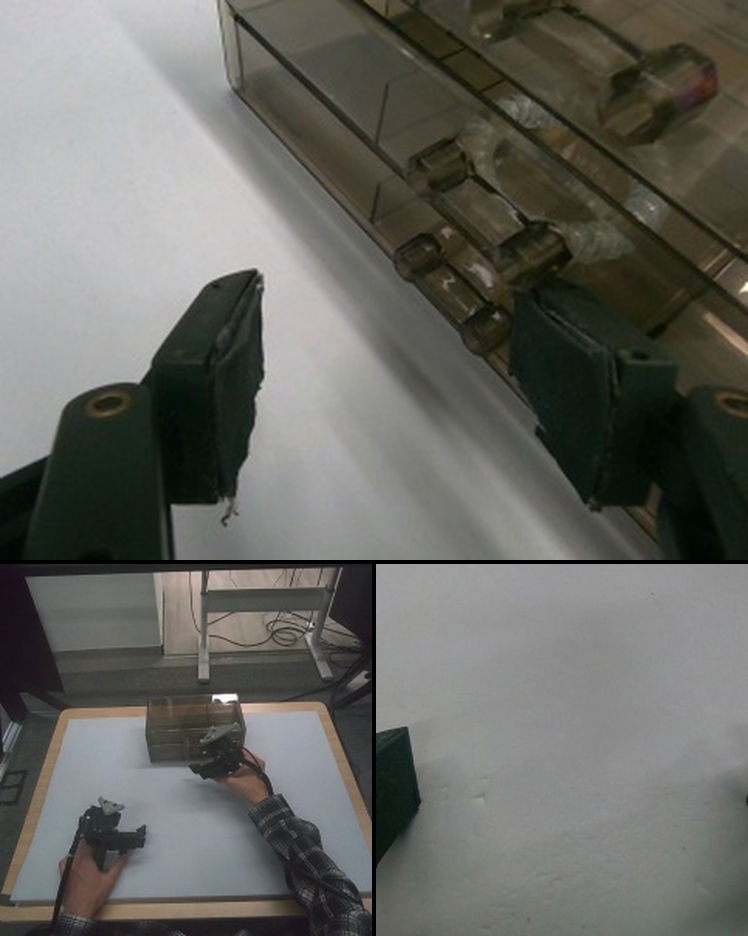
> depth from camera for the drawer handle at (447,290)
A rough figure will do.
131 millimetres
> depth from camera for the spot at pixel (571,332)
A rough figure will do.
77 millimetres
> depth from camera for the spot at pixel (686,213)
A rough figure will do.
78 millimetres
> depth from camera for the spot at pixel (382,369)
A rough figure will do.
138 millimetres
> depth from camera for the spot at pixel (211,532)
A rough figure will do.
113 millimetres
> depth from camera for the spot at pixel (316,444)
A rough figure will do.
126 millimetres
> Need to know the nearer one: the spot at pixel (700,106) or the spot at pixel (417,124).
the spot at pixel (700,106)
